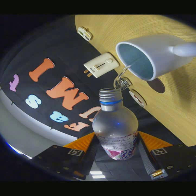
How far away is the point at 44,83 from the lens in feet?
2.470

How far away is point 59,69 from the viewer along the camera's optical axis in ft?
2.302

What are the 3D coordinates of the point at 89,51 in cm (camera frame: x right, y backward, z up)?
(-8.5, -63.5, 43.0)

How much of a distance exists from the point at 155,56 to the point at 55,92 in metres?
0.910

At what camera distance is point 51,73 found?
70.8 cm

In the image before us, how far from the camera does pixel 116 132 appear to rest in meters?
0.093

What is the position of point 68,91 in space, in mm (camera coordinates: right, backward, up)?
(-295, -853, 73)

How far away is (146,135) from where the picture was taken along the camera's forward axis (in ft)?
0.328

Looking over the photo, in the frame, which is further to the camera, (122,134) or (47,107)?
(47,107)

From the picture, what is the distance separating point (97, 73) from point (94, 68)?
36 millimetres

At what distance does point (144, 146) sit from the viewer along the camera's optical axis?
7.7 cm

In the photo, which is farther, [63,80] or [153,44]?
[63,80]

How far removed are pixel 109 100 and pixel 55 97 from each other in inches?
35.01

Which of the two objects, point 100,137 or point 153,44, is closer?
point 153,44

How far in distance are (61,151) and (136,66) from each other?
16.9cm

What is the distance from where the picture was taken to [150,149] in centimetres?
6.6

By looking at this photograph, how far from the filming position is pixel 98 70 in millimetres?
437

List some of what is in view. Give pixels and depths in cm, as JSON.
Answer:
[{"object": "cup", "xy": [153, 55], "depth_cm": 6.2}, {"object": "bottle", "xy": [115, 128], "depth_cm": 9.4}]
